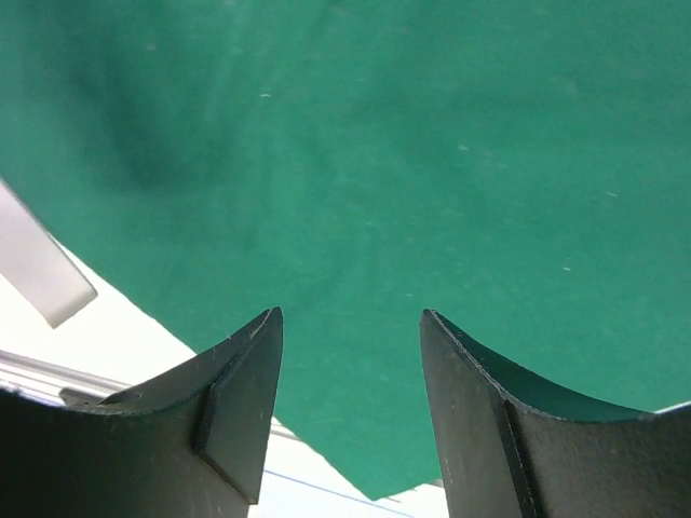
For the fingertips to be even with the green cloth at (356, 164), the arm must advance 5 inches.
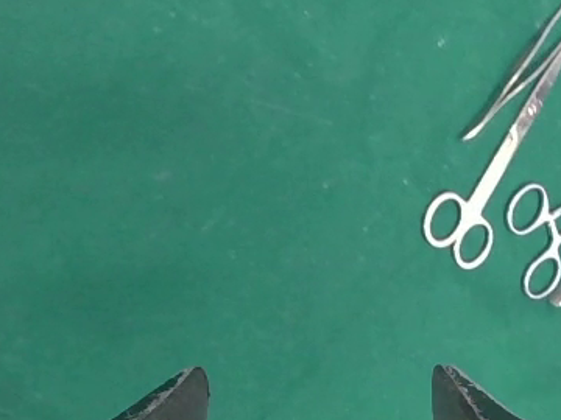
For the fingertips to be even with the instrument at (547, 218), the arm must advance 7 inches.
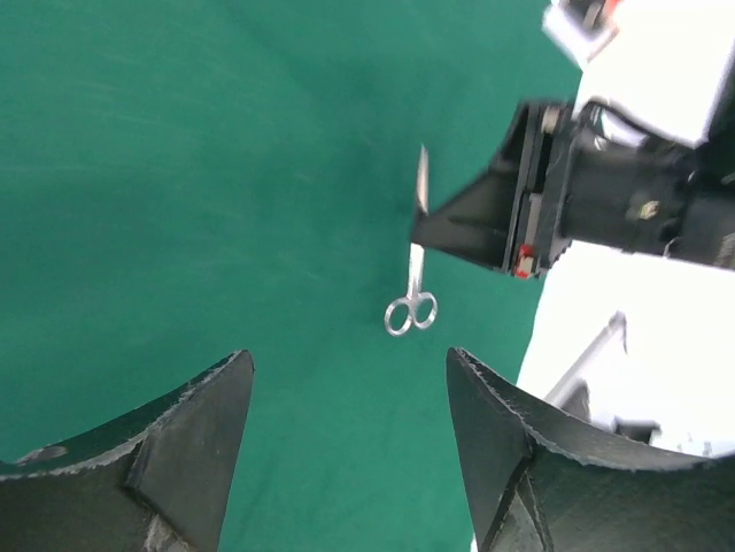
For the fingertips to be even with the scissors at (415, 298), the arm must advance 6 inches.
